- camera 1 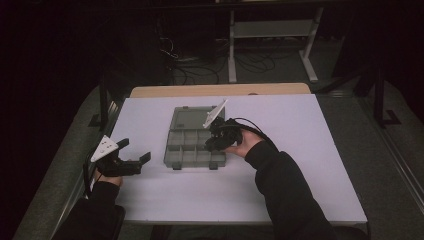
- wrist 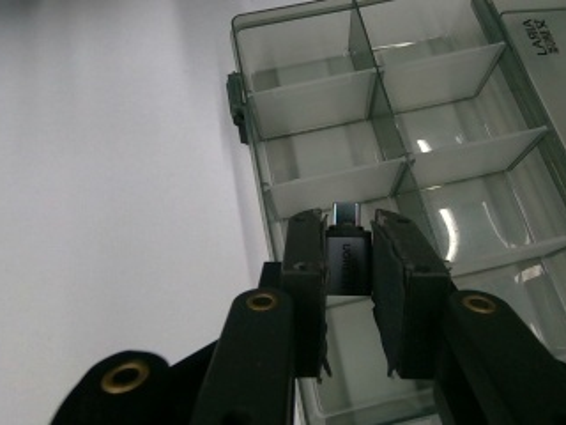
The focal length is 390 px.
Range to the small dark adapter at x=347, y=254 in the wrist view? About 103 mm.
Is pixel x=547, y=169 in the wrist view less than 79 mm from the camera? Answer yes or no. No.
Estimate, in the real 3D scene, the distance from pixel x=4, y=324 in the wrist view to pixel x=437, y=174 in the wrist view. About 227 mm.
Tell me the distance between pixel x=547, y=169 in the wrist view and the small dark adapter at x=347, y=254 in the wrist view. About 123 mm.
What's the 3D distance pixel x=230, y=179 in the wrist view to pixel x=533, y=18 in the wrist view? About 196 mm.
